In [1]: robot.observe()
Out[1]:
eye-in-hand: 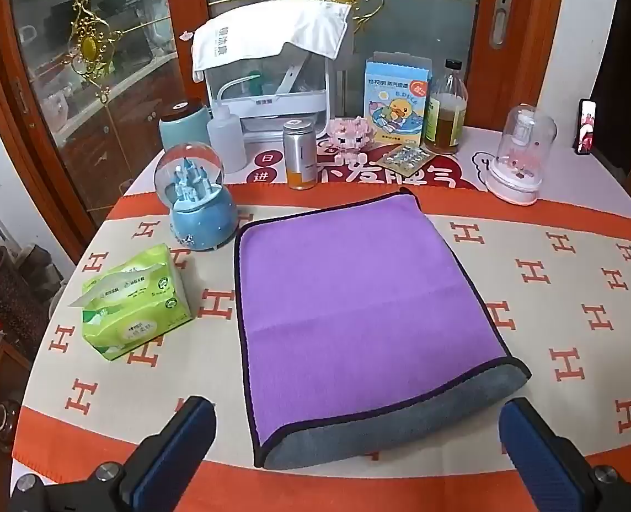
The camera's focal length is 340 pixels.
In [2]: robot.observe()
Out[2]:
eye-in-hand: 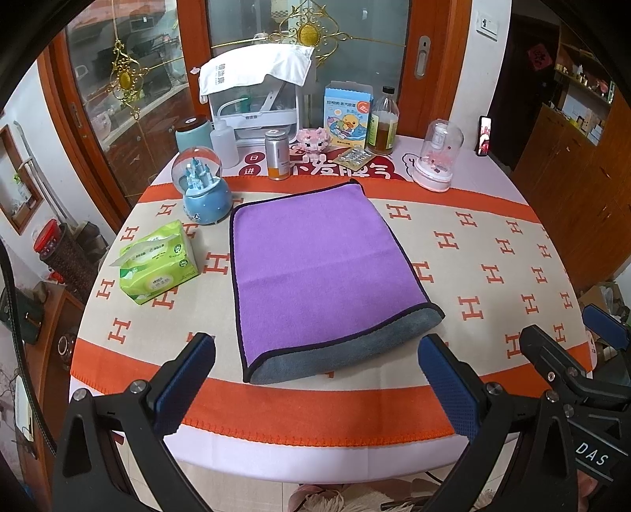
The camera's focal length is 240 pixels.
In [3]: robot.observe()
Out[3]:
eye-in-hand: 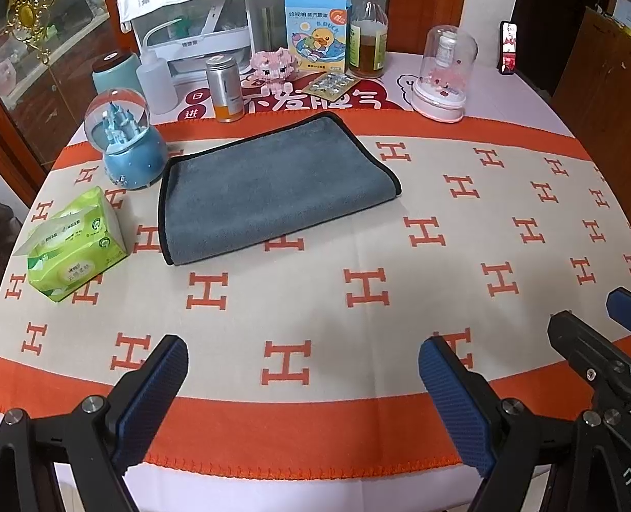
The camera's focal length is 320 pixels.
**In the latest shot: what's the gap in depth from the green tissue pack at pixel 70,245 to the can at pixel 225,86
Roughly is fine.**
14 cm

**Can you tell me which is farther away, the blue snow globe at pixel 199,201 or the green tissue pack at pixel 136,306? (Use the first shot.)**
the blue snow globe

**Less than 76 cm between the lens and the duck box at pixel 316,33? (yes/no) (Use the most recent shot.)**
yes

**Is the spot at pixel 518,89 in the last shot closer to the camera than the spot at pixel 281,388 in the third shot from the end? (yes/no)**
no

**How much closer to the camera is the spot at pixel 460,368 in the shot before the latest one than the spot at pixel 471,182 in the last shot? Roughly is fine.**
35 cm

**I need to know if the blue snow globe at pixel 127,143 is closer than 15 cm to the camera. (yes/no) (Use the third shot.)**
no

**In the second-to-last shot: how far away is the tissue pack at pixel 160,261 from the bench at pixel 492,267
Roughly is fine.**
61 cm

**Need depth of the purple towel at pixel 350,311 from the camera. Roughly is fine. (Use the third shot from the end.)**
39 cm

